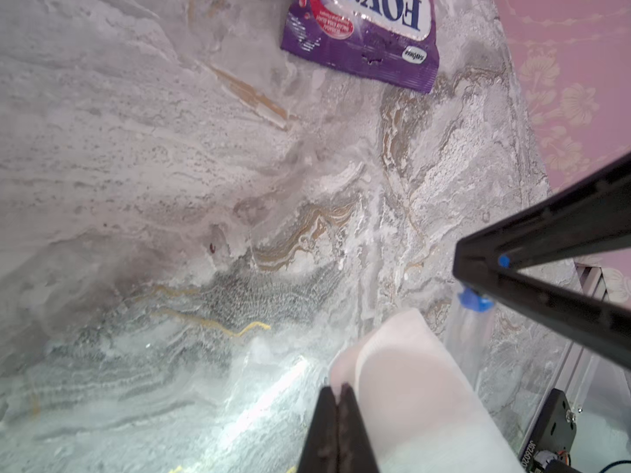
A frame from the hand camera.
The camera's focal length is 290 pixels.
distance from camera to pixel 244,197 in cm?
~17.4 cm

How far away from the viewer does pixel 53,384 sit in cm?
~13.4 cm

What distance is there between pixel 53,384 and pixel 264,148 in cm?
~14.3 cm

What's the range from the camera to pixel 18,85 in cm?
~13.2 cm

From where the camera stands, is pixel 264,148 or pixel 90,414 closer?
pixel 90,414

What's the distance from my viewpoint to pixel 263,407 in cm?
~17.6 cm

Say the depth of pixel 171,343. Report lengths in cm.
~15.5 cm

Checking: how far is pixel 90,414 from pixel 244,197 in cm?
~11.8 cm

